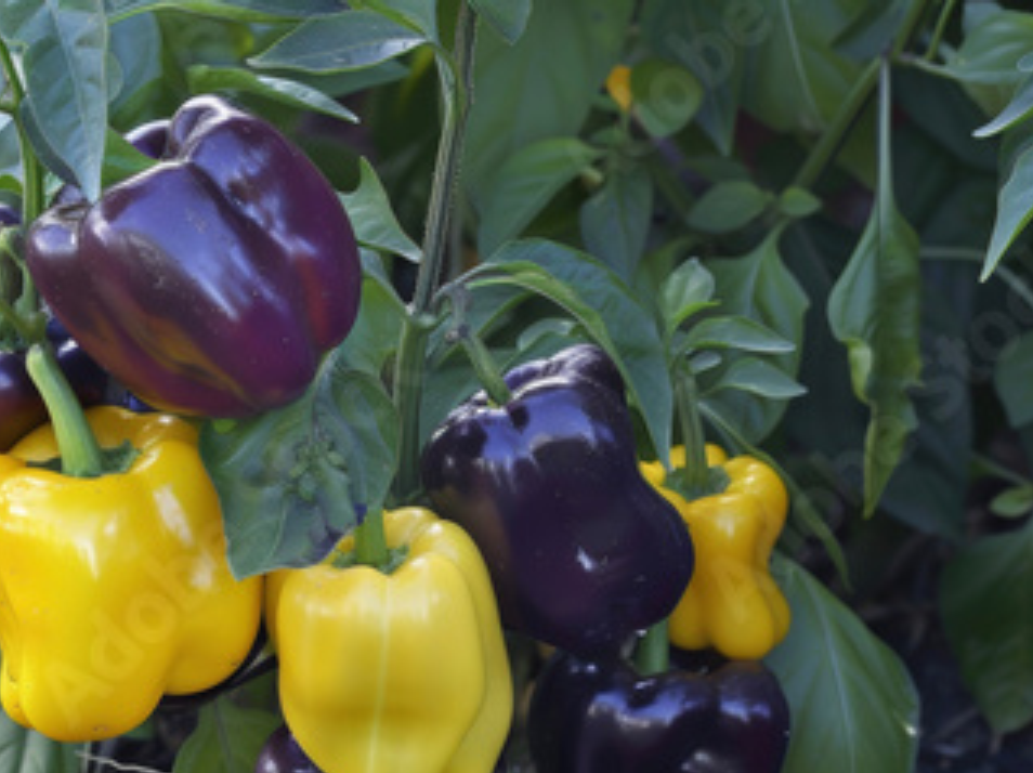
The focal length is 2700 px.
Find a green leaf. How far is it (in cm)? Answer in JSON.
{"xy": [881, 323], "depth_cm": 96.2}
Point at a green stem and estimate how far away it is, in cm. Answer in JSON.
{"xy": [66, 417], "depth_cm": 79.2}
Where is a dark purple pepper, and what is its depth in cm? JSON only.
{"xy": [206, 267], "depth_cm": 75.1}
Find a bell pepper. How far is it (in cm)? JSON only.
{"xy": [102, 576], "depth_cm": 78.7}
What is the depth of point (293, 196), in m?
0.767
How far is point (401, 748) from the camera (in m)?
0.811
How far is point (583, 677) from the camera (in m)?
0.888
